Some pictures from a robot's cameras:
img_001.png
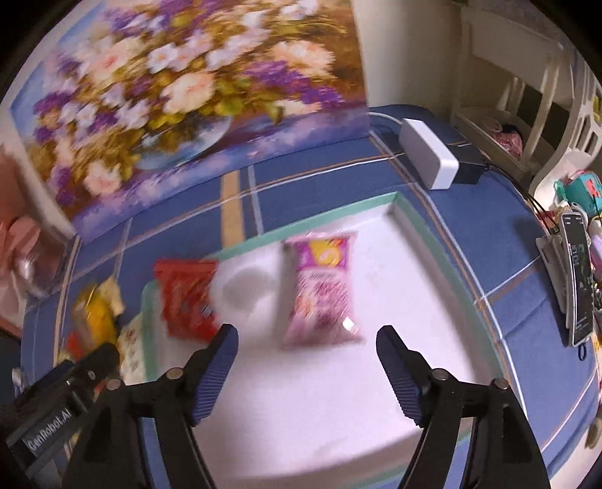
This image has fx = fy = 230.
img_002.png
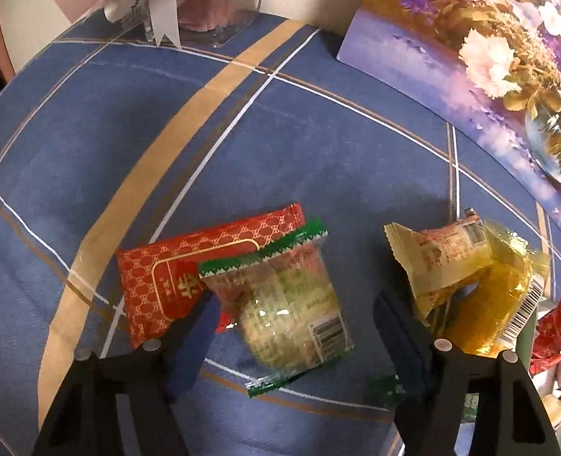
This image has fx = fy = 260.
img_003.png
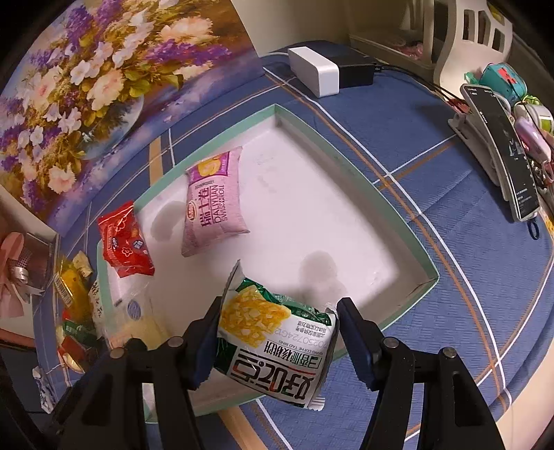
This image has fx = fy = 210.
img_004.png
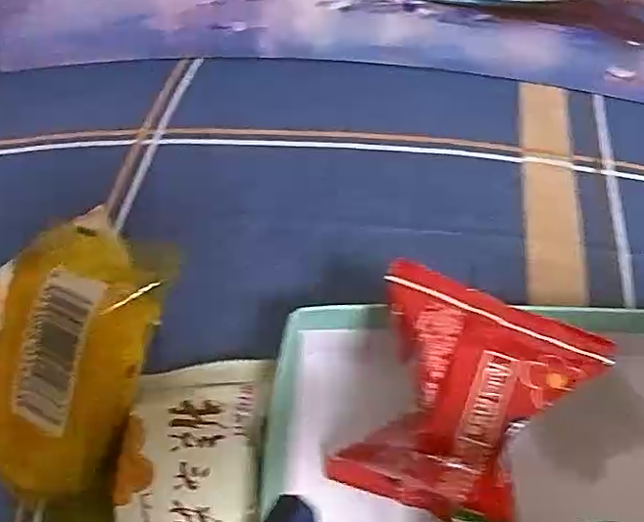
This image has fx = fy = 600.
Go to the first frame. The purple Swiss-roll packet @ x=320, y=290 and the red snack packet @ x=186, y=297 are 4.3 inches apart.
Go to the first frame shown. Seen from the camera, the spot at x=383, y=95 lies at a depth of 14.0 inches.
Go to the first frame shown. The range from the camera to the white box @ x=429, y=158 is 9.1 inches.
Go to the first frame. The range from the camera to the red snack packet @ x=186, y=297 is 6.7 inches.
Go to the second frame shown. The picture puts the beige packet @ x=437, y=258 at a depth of 4.9 inches.
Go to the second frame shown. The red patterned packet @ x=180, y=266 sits 4.9 inches from the camera.
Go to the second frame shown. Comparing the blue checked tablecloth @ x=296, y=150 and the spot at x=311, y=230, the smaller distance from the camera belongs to the spot at x=311, y=230.
